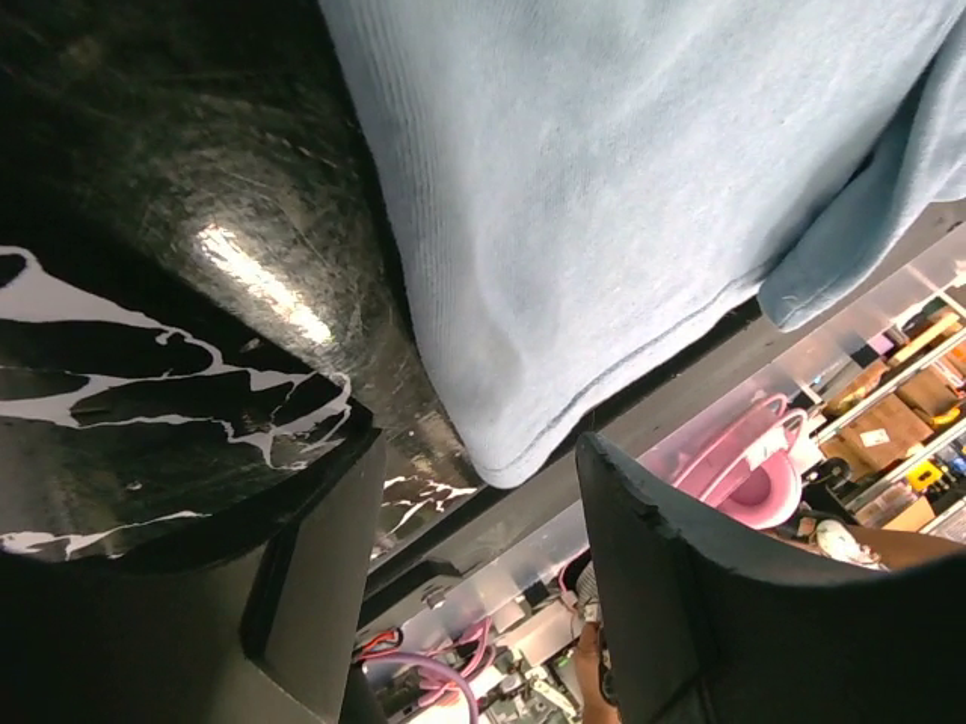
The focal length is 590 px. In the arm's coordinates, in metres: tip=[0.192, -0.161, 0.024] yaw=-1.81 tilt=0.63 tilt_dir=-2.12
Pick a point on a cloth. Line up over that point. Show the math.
Cloth: at (601, 166)
Where the gripper would land: (457, 416)
Offset right in the picture ~ 0.036 m
Offset up in the picture ~ 0.061 m
Picture right, in the arm's axes = (cos(yaw), sin(yaw)) = (cos(-1.81), sin(-1.81)) = (-0.237, -0.972)
Picture up, in the arm's axes = (-sin(yaw), cos(yaw)) = (0.972, -0.237)
Move = offset right * picture right + offset up * picture up = 0.036 * (-0.237, -0.972) + 0.061 * (0.972, -0.237) = (0.051, -0.049) m
New position = tip + move = (0.192, -0.161) + (0.051, -0.049) = (0.243, -0.210) m
Distance to move = sqrt(0.051**2 + (-0.049)**2) = 0.071 m
Lined up already (within 0.02 m)? 0.071 >= 0.02, so no
